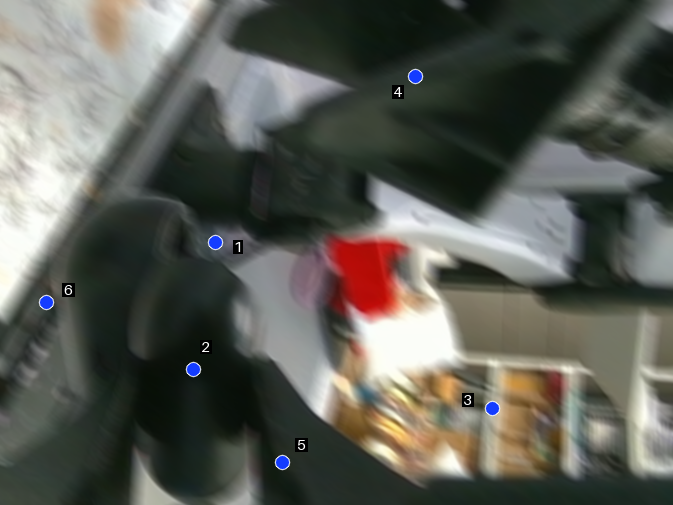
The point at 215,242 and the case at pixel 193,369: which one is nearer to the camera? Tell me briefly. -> The case at pixel 193,369 is the nearer one.
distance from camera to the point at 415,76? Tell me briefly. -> 243 mm.
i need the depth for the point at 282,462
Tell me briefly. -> Maybe 92 mm.
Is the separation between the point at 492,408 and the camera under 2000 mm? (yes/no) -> no
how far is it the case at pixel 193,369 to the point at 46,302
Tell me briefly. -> Somewhere around 312 mm.
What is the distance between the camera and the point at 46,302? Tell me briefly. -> It's about 401 mm away.
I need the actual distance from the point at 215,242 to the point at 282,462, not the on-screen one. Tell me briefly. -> My estimate is 523 mm.
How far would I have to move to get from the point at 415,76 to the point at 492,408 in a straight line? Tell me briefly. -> Somewhere around 4111 mm.
